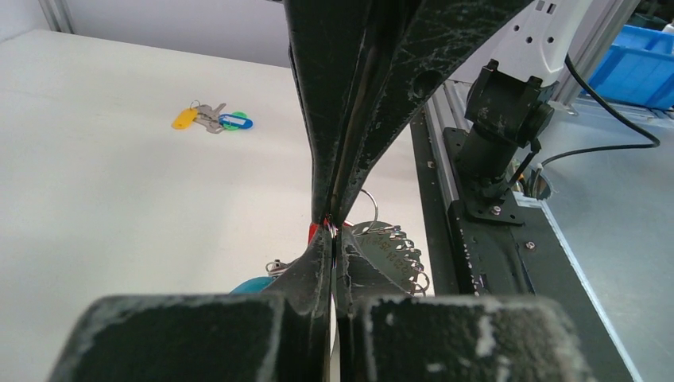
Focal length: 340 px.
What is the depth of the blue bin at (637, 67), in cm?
67.1
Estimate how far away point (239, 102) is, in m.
0.535
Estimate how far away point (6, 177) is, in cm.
35.9
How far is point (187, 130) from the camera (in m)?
0.463
